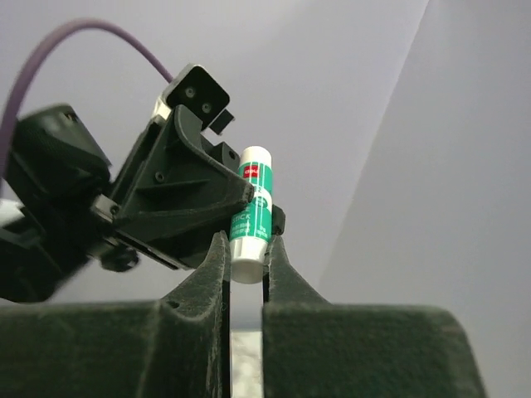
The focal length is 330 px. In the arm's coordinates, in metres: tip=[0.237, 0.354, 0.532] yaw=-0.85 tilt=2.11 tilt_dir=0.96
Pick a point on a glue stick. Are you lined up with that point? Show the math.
Glue stick: at (251, 224)
Spot straight below the gripper: (255, 243)
Offset right in the image ≈ -0.005 m
Offset up in the image ≈ -0.003 m
Image right, in the arm's axes = (cos(yaw), sin(yaw)) = (cos(-0.85), sin(-0.85)) = (0.660, -0.751)
Image up, in the arm's axes = (-sin(yaw), cos(yaw)) = (0.751, 0.660)
Move = offset right × image right + offset up × image up = -0.005 × (0.660, -0.751) + (-0.003) × (0.751, 0.660) = (-0.006, 0.002) m
Target = tip + move = (0.237, 0.354) + (-0.006, 0.002) = (0.231, 0.356) m
Distance to move = √((-0.006)² + 0.002²) = 0.006 m
Lined up (within 0.02 m)? 0.006 < 0.02, so yes
